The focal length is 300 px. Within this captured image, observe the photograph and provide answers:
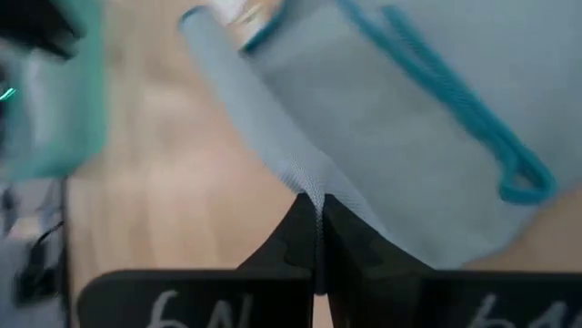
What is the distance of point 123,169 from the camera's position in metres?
0.351

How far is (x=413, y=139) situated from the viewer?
0.466 feet

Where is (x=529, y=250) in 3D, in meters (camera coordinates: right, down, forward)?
(0.093, 0.033, 0.114)

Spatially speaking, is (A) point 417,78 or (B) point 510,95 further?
(A) point 417,78

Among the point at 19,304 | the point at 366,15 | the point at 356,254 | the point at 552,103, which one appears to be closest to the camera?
the point at 356,254

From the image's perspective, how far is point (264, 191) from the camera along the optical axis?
204mm

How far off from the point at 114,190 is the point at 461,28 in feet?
1.268

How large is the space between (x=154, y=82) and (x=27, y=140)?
299 mm

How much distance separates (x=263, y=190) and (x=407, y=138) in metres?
0.102

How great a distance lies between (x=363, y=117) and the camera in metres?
0.159

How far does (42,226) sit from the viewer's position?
0.444 metres

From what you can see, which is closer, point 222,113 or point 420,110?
point 420,110

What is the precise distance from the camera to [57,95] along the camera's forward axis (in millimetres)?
368

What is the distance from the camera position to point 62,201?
1.552 feet

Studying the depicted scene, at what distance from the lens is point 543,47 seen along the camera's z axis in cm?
11.4

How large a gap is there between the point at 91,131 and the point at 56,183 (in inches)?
6.57

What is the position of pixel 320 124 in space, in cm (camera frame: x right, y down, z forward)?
(1.8, -2.4, 17.3)
